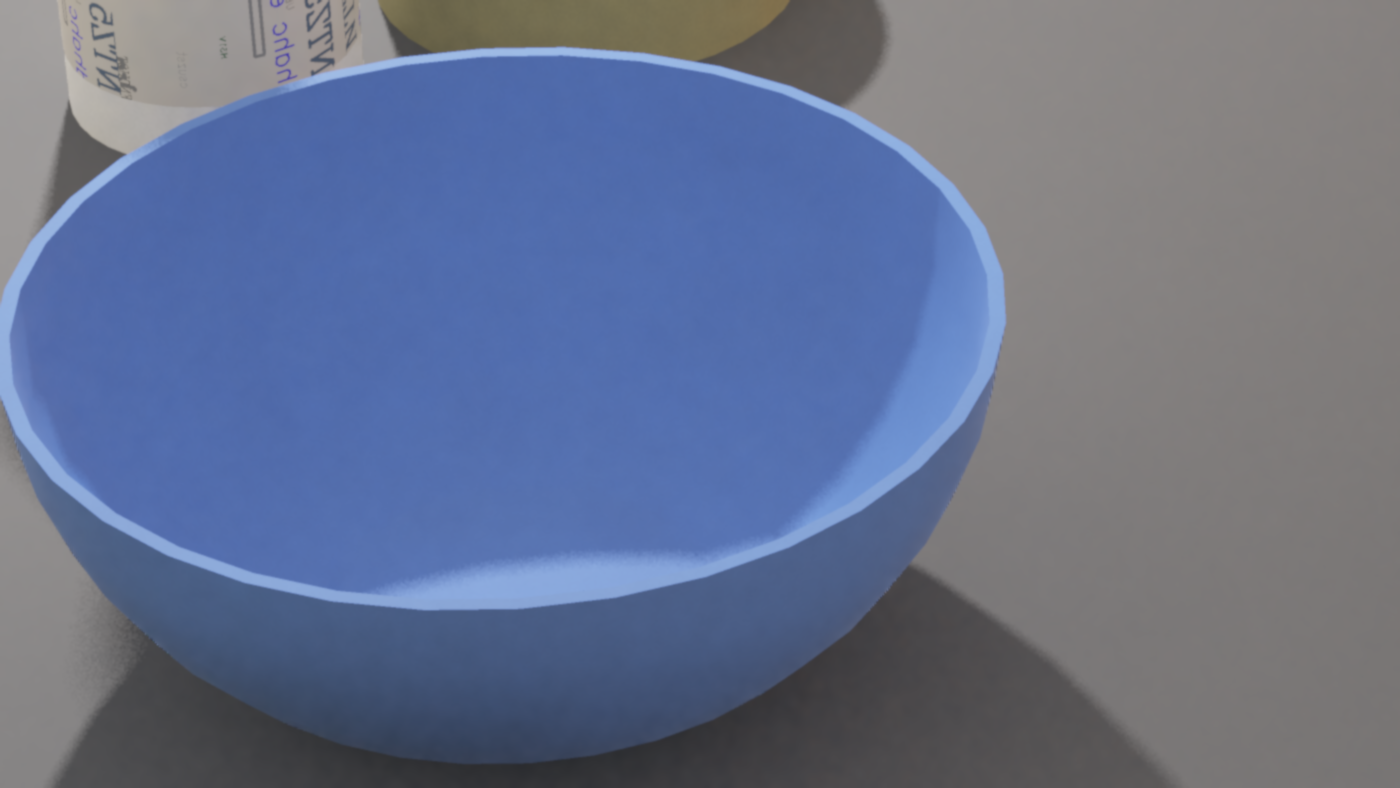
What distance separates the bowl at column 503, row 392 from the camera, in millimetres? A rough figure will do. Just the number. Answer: 1016
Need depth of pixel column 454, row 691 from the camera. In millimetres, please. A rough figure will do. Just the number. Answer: 872
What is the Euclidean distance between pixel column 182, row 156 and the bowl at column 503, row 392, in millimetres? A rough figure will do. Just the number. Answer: 83
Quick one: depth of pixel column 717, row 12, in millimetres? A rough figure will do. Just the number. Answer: 1144
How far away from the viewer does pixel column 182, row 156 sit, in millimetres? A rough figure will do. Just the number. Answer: 989
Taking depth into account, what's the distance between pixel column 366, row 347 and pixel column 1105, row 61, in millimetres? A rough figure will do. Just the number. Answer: 216
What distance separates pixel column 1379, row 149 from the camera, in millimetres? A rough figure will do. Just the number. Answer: 1107
